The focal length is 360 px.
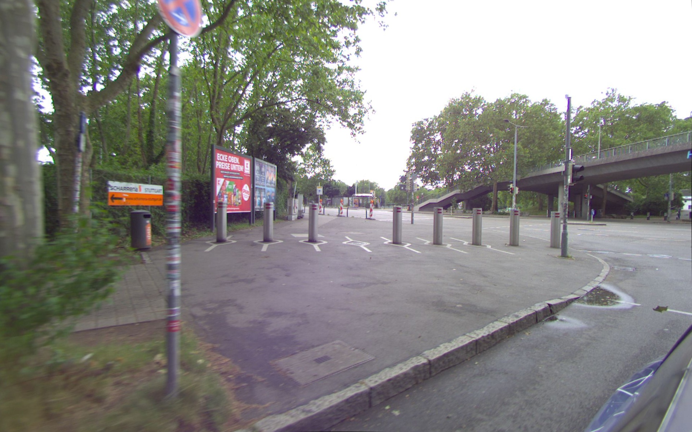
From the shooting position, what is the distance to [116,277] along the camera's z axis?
636 centimetres

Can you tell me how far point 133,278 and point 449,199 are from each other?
53986mm

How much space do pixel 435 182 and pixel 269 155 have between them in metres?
45.6

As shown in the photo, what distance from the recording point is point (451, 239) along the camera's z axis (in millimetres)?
13860

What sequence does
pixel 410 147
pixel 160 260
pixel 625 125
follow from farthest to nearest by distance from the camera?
1. pixel 410 147
2. pixel 625 125
3. pixel 160 260

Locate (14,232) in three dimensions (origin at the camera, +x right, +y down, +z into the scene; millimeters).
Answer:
(-2211, 136, 2424)

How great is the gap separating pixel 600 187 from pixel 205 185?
57196mm

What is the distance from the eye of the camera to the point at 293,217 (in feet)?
80.7

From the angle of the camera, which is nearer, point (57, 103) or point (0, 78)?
point (0, 78)

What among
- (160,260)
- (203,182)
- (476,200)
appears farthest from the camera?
(476,200)

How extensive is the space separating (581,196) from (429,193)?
70.9 ft

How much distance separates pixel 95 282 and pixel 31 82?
4.58 m

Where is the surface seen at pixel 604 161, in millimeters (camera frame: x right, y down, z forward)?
(26383, -4889, 35823)

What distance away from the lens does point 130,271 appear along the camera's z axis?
685 centimetres

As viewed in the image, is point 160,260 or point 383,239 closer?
point 160,260

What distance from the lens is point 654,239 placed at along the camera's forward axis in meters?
15.8

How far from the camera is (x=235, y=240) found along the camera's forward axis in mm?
11745

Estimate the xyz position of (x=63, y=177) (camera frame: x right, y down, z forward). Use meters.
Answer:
(-6.36, -0.76, 8.19)

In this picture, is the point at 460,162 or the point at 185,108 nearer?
the point at 185,108

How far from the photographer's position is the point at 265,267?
7.57 meters

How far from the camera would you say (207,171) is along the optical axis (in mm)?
16513

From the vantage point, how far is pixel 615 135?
4375cm

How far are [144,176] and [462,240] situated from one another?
11.8 meters
